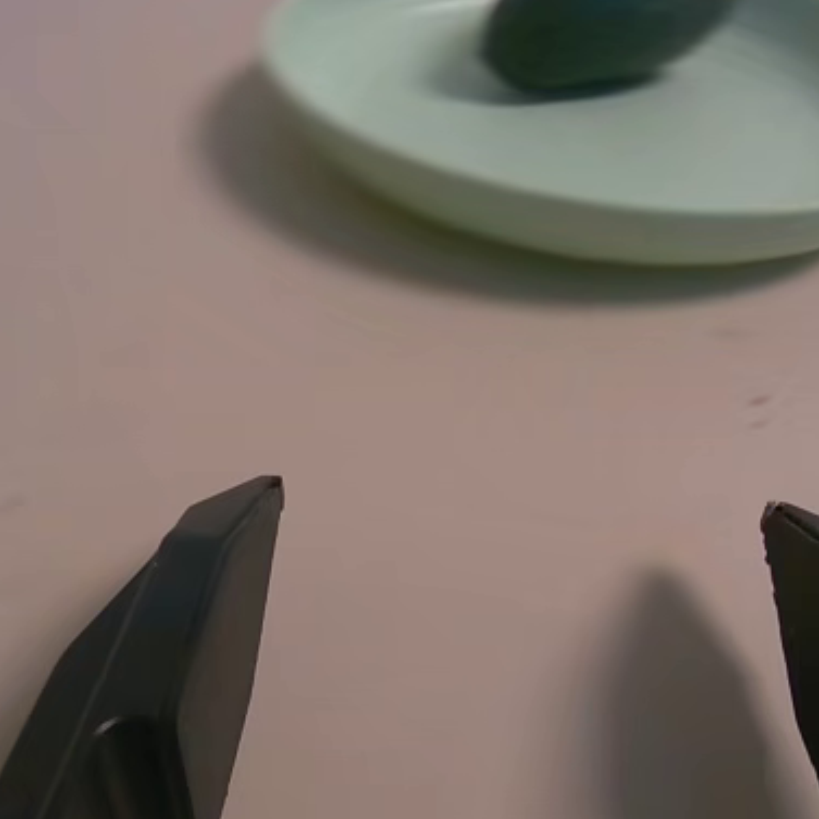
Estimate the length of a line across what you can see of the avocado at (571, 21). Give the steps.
Actual size ≈ 7.1 cm
Edges: (489, 21), (722, 21)
Apparent size = 722 - 489 = 233 px
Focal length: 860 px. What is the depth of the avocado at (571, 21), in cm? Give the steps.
Depth = focal length * actual size / apparent size = 860 * 7.1 / 233 = 26.2 cm
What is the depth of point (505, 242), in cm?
22.0
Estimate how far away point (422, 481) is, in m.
0.167
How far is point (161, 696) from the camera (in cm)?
7.9
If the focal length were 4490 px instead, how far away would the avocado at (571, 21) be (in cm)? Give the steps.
Depth = focal length * actual size / apparent size = 4490 * 7.1 / 233 = 136.8 cm
